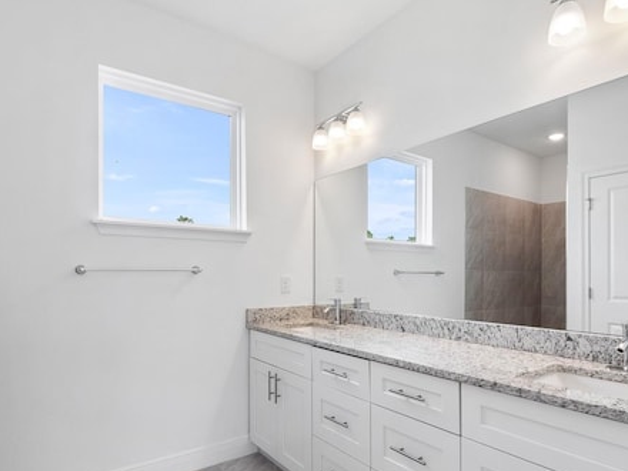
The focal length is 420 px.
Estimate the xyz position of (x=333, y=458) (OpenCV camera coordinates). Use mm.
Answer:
(89, 994, 1796)

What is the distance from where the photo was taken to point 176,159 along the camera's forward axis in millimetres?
2585

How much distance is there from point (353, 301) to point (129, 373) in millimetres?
1294

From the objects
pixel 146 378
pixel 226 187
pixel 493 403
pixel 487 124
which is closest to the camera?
pixel 493 403

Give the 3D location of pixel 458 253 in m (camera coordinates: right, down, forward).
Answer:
(0.71, 0.09, 2.01)

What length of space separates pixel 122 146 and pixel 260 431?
1.76 m

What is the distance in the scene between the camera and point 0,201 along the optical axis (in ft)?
6.58

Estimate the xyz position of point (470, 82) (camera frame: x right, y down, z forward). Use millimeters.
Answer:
(735, -707, 1985)

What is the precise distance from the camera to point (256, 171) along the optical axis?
107 inches

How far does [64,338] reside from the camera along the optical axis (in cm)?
210

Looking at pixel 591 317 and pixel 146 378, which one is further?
pixel 146 378

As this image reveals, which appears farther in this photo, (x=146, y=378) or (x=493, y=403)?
(x=146, y=378)

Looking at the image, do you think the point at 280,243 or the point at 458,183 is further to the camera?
the point at 280,243

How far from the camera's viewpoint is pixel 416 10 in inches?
90.0

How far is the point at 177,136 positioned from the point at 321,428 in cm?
182

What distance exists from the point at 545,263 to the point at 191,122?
2.08 meters

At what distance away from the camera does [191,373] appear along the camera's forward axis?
7.89 ft

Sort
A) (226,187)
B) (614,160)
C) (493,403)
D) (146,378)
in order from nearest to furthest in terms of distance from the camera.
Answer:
(493,403)
(614,160)
(146,378)
(226,187)

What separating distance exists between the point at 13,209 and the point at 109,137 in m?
0.59

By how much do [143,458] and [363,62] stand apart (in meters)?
2.56

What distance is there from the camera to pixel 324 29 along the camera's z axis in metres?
2.57

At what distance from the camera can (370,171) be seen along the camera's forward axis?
8.45 ft

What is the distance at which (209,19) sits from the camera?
253cm
